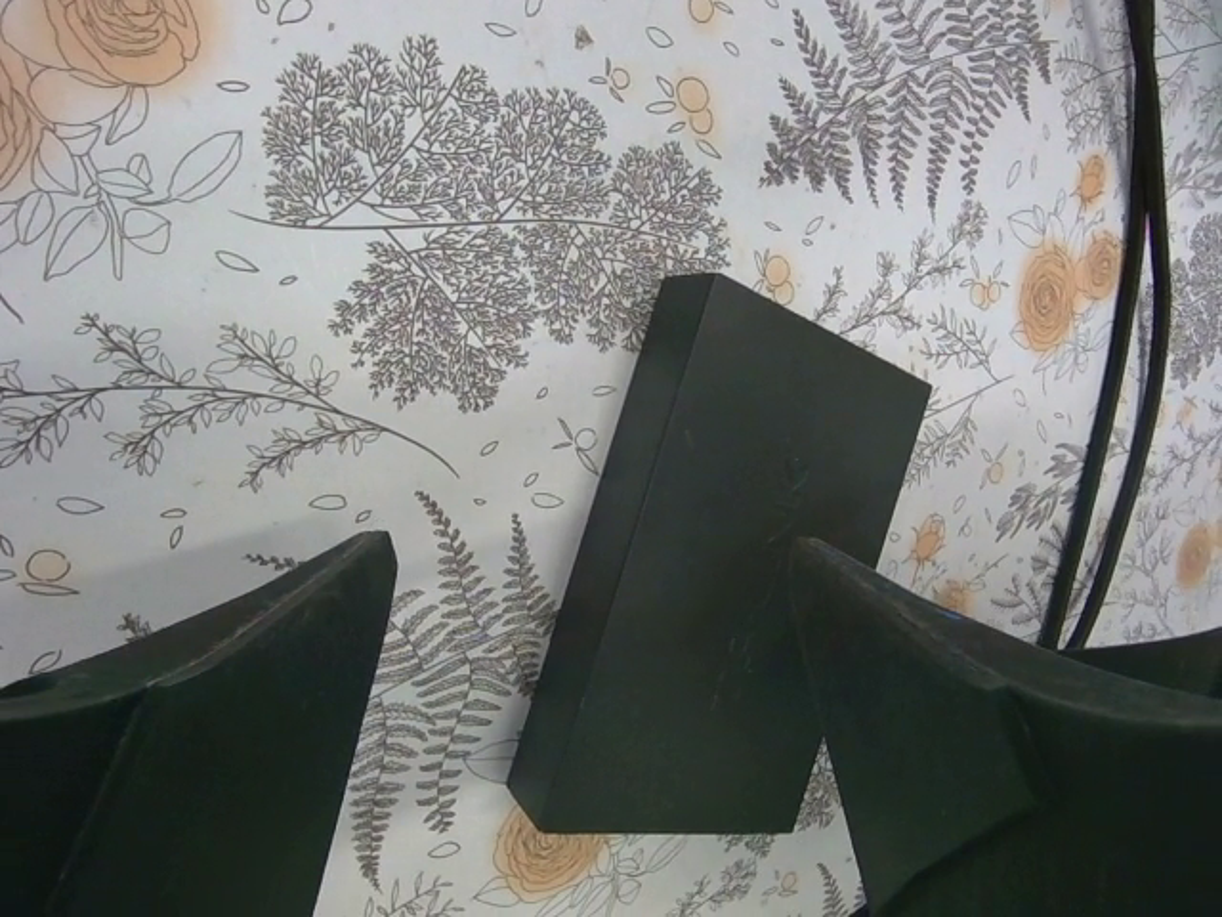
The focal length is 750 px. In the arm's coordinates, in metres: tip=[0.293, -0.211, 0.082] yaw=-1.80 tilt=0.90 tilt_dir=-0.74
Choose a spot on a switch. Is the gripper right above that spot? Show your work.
Switch: pixel (726, 574)
Where the gripper would land: (470, 507)
Offset right in the picture: about 0.068 m
Offset up in the picture: about -0.022 m
Picture right, in the arm's axes = (cos(yaw), sin(yaw)) = (cos(-1.80), sin(-1.80)) = (-0.227, -0.974)
Picture up, in the arm's axes = (-sin(yaw), cos(yaw)) = (0.974, -0.227)
Move = offset right * picture right + offset up * picture up = 0.068 * (-0.227, -0.974) + (-0.022) * (0.974, -0.227) = (-0.037, -0.061) m
Goal = tip + move = (0.293, -0.211) + (-0.037, -0.061) = (0.256, -0.272) m
Length of the move = sqrt((-0.037)^2 + (-0.061)^2) = 0.071 m
Lined up (within 0.02 m)? 0.071 >= 0.02, so no
